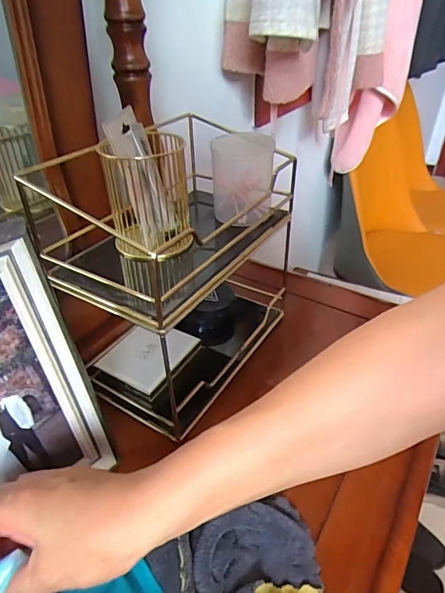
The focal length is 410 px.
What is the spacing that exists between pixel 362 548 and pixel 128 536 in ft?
0.712

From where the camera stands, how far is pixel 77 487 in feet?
0.849

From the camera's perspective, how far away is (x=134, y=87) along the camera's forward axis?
455mm

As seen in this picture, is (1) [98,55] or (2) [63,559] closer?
(2) [63,559]

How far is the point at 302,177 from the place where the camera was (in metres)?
1.289

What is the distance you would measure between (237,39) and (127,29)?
0.274 metres

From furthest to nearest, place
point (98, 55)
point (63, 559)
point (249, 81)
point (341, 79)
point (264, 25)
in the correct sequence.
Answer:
point (341, 79), point (249, 81), point (264, 25), point (98, 55), point (63, 559)

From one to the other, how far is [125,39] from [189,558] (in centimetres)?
48.2

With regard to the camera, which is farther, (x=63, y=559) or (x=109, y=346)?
(x=109, y=346)

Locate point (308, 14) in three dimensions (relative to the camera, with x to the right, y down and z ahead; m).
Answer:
(0.114, -0.374, 0.548)

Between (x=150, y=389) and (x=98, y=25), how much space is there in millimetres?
393

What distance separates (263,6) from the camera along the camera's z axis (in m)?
0.528

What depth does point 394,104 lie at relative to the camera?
3.635 feet

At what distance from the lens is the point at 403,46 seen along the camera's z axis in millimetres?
1042

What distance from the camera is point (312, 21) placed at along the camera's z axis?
55.0 cm

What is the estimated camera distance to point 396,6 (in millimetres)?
938

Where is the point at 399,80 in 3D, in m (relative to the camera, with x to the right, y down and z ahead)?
(0.464, -0.564, 1.083)

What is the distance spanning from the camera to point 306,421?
9.86 inches

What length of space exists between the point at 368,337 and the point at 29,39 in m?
0.361

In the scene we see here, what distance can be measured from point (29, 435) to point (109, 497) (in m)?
0.128

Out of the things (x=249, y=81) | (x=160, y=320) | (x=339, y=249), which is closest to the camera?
(x=160, y=320)

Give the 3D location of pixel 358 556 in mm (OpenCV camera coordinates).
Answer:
(114, 216, 345)

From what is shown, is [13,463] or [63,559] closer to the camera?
[63,559]
